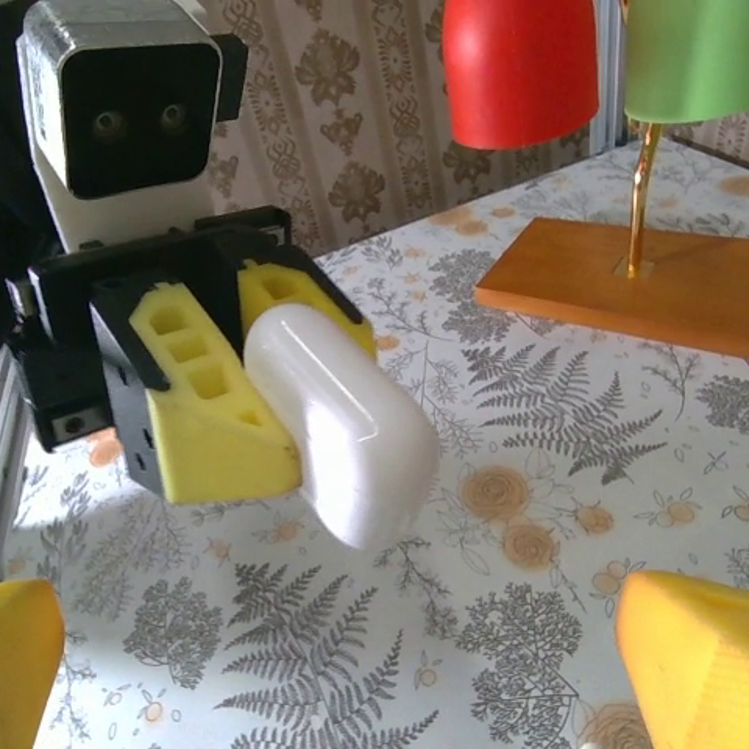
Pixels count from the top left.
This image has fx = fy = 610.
required gripper move to reach the white charging case at pixel (344, 423):
0.1 inches right; 0.4 inches up; 1.5 inches forward
